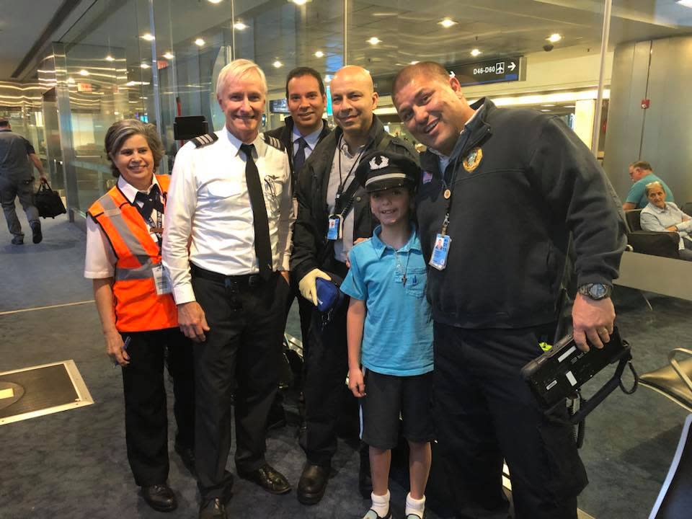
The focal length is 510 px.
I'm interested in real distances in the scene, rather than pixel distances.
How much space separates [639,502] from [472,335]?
1360mm

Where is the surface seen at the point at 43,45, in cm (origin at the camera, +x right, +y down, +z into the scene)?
(-641, -453, 1091)

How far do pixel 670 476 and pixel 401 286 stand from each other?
38.4 inches

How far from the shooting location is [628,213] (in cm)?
227

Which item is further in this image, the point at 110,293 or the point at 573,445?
the point at 110,293

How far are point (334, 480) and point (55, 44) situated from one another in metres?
10.0

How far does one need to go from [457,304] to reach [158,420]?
4.54 feet

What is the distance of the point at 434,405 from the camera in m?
1.79

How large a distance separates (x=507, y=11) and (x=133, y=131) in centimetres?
227

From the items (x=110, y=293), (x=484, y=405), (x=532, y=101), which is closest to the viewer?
(x=484, y=405)

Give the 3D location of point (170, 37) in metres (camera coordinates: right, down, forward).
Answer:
(-1.66, -2.10, 4.86)

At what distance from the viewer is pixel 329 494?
7.53 ft

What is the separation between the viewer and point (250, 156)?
204 cm

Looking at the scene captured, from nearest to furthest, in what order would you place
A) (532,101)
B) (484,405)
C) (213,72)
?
(484,405) → (532,101) → (213,72)

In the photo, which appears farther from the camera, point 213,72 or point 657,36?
point 213,72

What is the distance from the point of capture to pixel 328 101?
11.0 ft

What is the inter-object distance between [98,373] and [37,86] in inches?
704

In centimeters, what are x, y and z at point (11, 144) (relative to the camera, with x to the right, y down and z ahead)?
(-506, -174, 778)

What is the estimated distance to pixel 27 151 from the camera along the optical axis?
818 cm

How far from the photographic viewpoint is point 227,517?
210cm

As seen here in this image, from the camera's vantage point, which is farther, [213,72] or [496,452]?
[213,72]

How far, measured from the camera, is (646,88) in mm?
2348

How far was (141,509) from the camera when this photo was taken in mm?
2178
